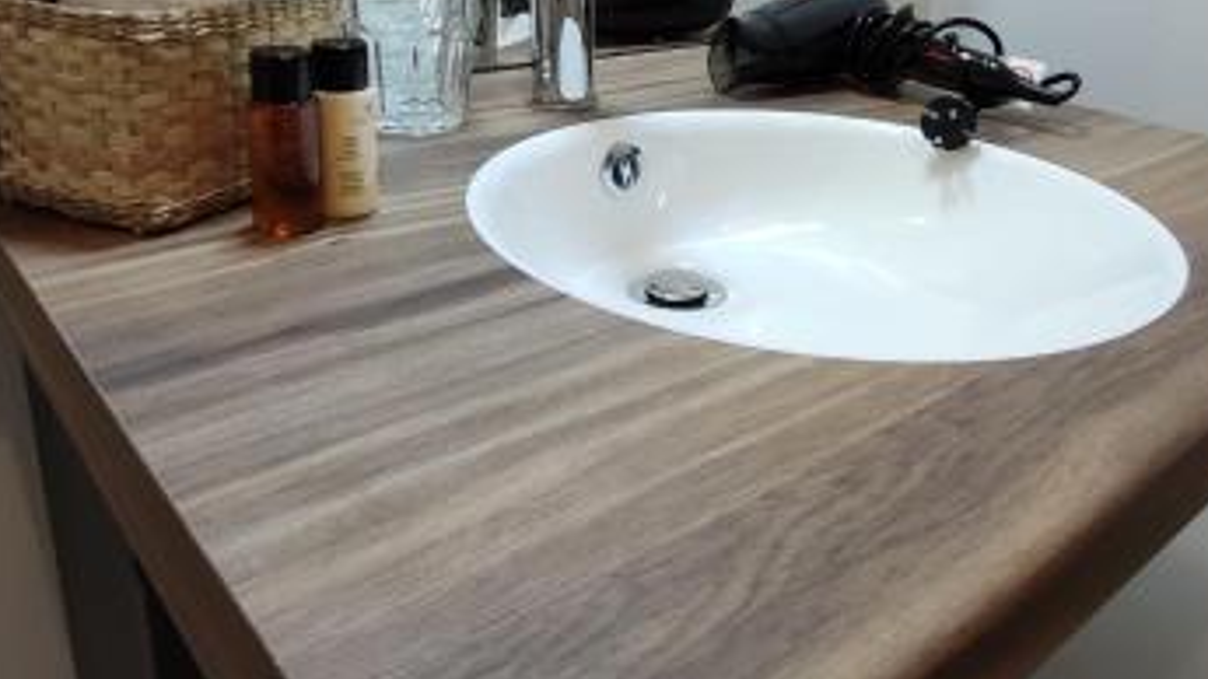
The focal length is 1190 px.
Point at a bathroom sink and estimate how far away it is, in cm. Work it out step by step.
Position in the image: (824, 239)
Edges: (467, 197), (1188, 274)
Size in pixels = sqrt((1188 - 467)^2 + (274 - 197)^2) = 725 px
Actual size ≈ 42.1 cm
Depth = focal length * actual size / size in pixels = 1190 * 42.1 / 725 = 69.1 cm
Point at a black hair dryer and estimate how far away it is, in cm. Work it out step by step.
Position in the image: (877, 57)
Edges: (719, 29), (1080, 89)
Size in pixels = sqrt((1080 - 719)^2 + (89 - 29)^2) = 366 px
Actual size ≈ 24.7 cm
Depth = focal length * actual size / size in pixels = 1190 * 24.7 / 366 = 80.3 cm
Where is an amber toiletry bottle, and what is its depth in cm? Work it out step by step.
Position in the image: (281, 145)
Edges: (278, 47), (288, 236)
Size in pixels = sqrt((288 - 278)^2 + (236 - 47)^2) = 189 px
Actual size ≈ 8.1 cm
Depth = focal length * actual size / size in pixels = 1190 * 8.1 / 189 = 51.0 cm
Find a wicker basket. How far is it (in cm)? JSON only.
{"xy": [131, 99], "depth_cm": 50.2}
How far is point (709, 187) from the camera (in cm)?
74.4
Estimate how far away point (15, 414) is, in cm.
70.9
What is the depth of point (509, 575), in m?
0.339
